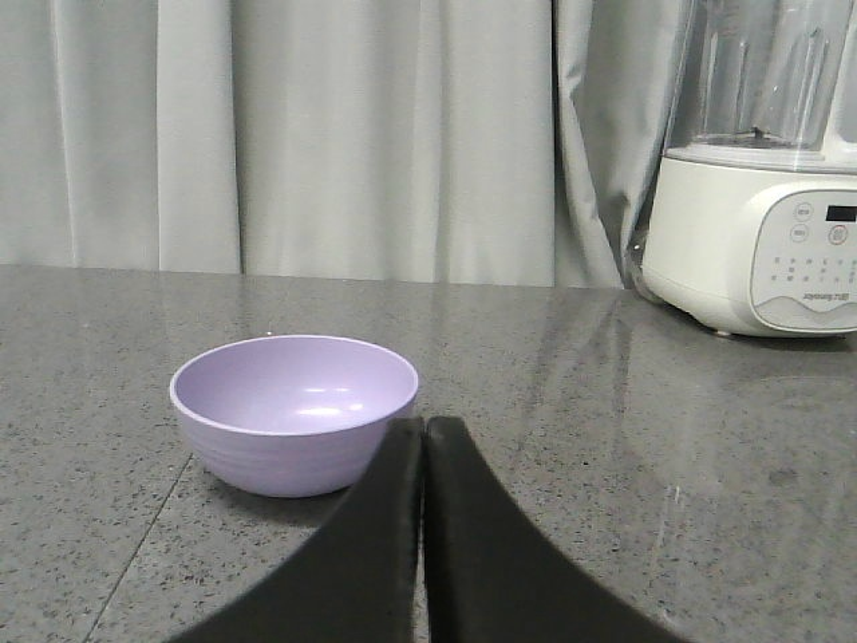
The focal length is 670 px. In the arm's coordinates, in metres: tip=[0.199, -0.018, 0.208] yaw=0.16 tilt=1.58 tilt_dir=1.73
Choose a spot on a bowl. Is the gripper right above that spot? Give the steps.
Bowl: pixel (284, 414)
Going straight down, the gripper lands: below the picture
Gap right in the picture: about -0.065 m
Gap up in the picture: about 0.260 m
Picture right, in the arm's axes = (cos(yaw), sin(yaw)) = (cos(0.16), sin(0.16)) = (0.987, 0.159)
Picture up, in the arm's axes = (-sin(yaw), cos(yaw)) = (-0.159, 0.987)
Move = gap right * picture right + gap up * picture up = -0.065 * (0.987, 0.159) + 0.260 * (-0.159, 0.987) = (-0.105, 0.246) m
Goal = tip + move = (0.199, -0.018) + (-0.105, 0.246) = (0.094, 0.228) m
Length of the move = sqrt((-0.105)^2 + 0.246^2) = 0.267 m
Lined up (within 0.02 m)? 0.267 >= 0.02, so no
